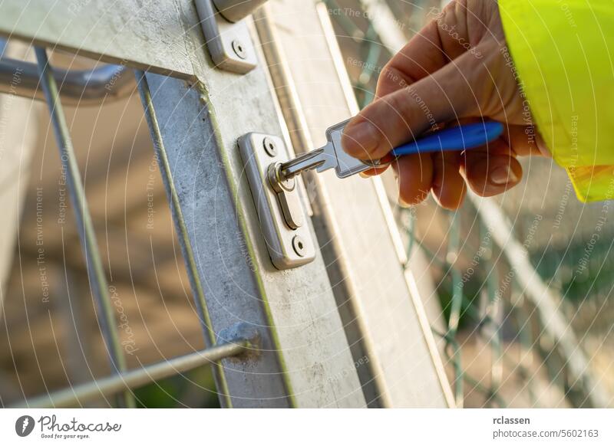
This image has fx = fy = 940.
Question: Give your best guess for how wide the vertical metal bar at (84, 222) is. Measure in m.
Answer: That'd be about 0.007 metres.

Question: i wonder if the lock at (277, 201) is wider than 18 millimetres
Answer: Yes

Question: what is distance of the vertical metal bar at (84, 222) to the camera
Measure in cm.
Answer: The vertical metal bar at (84, 222) sits about 53.9 centimetres away.

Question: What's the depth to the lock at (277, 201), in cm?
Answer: Close to 59.5 centimetres.

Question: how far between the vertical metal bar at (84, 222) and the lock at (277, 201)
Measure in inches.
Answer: Estimated: 4.9 inches.

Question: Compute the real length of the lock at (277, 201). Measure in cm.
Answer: I make the lock at (277, 201) about 8.8 centimetres.

